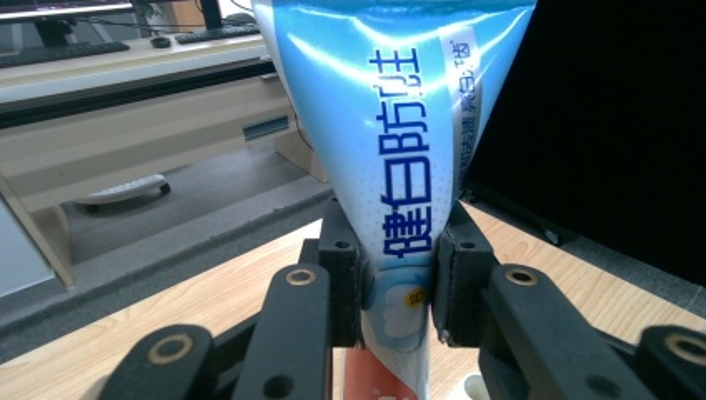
Operator: Guess how far the spot at pixel <290, 185> is from the lens. Report lengths in millimetres. Roughly is fine.
Robot: 1913 mm
Operator: Which one is closer to the lens, the spot at pixel <545, 205> or the tube at pixel <400, 150>, in this image?
Robot: The tube at pixel <400, 150>
Operator: Which one's further back, the spot at pixel <62, 269> or the spot at pixel <10, 192>?
Robot: The spot at pixel <62, 269>
Operator: Find the distance between the spot at pixel <393, 377> and the camera. Report lengths in millimetres. Roughly is fine.
Robot: 97 mm
Operator: Does the spot at pixel <174, 17> appear deeper in the image than the spot at pixel <24, 287>? (Y/N)
Robot: Y
Operator: distance the spot at pixel <10, 192> and the tube at pixel <400, 150>
Report lengths in millimetres. Roughly is fine.
Robot: 1517 mm
